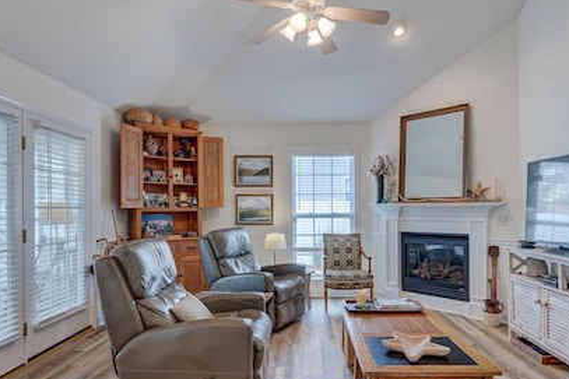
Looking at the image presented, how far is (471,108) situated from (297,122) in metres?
2.40

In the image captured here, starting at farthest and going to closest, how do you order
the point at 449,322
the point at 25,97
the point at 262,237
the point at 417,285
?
the point at 262,237 → the point at 417,285 → the point at 449,322 → the point at 25,97

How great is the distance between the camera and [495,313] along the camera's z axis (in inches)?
150

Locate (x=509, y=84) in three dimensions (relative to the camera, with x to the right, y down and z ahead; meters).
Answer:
(2.53, -1.16, 4.07)

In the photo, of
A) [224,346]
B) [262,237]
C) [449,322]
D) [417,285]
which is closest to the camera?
[224,346]

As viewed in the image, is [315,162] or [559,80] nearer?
[559,80]

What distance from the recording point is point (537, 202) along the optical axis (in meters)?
3.19

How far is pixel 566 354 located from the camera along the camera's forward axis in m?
2.50

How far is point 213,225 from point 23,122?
283 centimetres

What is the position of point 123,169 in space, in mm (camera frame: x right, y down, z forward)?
(-1850, -204, 4464)

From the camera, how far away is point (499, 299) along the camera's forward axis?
3949mm

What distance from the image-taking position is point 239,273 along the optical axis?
4.09m

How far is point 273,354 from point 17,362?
2055 mm

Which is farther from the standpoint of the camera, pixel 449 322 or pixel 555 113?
pixel 449 322

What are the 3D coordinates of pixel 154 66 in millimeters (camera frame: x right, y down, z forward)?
(-1380, -1302, 4200)

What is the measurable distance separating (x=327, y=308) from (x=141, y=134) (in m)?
3.20

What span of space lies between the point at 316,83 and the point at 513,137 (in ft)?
7.97

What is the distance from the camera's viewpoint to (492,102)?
4.18 metres

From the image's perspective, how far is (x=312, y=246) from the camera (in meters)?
5.56

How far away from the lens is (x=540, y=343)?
9.24 ft

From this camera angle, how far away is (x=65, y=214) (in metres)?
3.70

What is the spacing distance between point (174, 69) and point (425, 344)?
388 centimetres
